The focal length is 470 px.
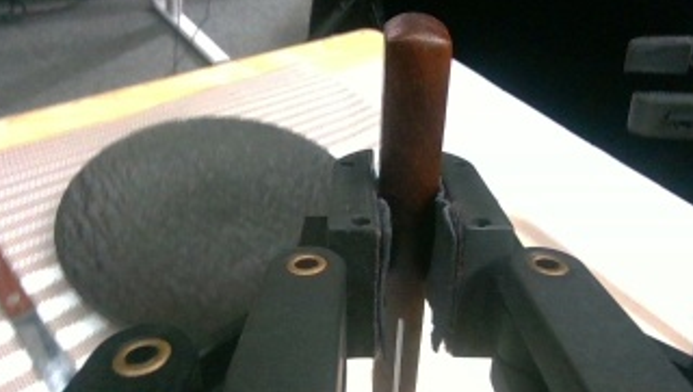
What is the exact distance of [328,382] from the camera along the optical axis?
2.04 inches

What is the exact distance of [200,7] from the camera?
1911 mm

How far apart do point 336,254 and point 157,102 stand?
436 mm

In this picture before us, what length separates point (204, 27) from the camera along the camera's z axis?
180.8cm

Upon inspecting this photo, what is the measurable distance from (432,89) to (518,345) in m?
0.043

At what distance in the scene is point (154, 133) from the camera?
36.8 cm

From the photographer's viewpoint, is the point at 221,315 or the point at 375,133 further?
the point at 375,133

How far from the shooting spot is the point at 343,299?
66mm

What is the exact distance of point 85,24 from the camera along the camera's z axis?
64.67 inches

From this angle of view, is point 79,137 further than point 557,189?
No

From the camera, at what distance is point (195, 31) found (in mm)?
1720

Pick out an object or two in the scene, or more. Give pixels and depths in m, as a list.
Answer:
- metal fork [412, 133]: 0.083 m

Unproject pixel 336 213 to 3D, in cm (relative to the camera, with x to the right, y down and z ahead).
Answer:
(-0.2, 0.3, 8.2)

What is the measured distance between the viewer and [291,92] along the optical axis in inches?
19.46

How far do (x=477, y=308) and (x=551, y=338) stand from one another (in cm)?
2.3

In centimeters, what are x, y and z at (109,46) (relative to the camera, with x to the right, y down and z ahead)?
(-80.4, -50.7, 158.3)

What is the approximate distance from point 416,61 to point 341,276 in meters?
0.037

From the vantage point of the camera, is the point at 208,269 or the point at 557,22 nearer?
the point at 208,269
